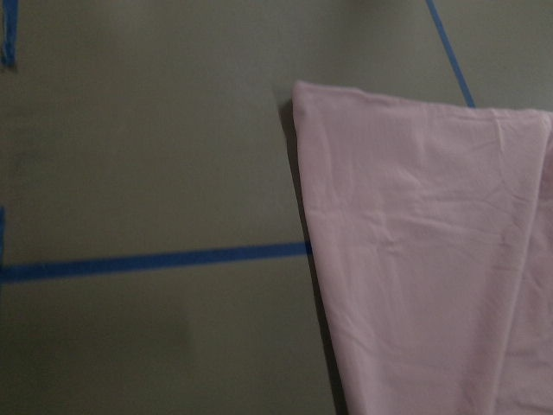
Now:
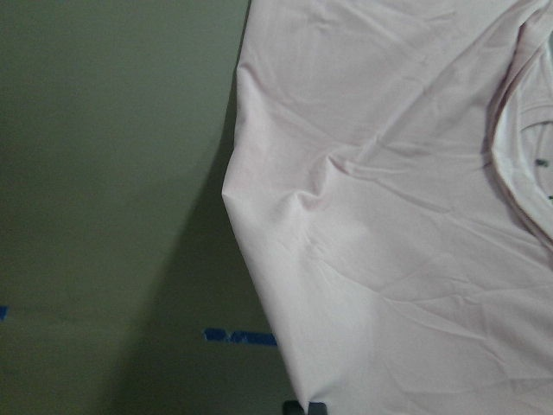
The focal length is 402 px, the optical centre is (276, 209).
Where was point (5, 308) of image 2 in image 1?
out of view
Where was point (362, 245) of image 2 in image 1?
out of view
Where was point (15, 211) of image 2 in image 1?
out of view
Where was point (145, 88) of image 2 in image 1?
out of view
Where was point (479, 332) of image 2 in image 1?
out of view
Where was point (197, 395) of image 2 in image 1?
out of view
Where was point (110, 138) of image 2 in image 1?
out of view
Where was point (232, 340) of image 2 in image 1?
out of view
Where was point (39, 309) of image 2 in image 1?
out of view
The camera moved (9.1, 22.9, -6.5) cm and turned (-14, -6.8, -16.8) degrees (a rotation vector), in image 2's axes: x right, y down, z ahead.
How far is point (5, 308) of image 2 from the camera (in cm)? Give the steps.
Match in image 1: out of view, so can't triangulate
Depth by eye ≈ 29.0 cm
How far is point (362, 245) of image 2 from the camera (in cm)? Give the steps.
Match in image 1: out of view, so can't triangulate
Depth by eye ≈ 36.1 cm
